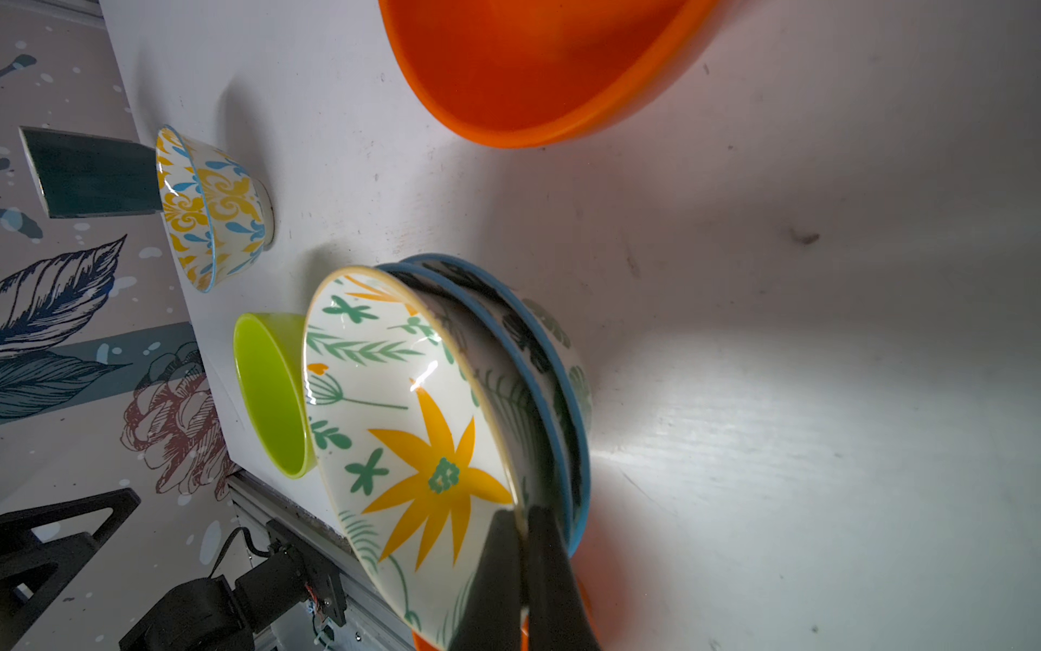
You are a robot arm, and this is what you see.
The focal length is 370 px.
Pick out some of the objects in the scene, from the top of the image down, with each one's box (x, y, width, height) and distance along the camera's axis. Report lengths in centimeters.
yellow blue patterned bowl: [156, 125, 118, 167], 26.6 cm
lime green cup: [233, 313, 83, 166], 27.0 cm

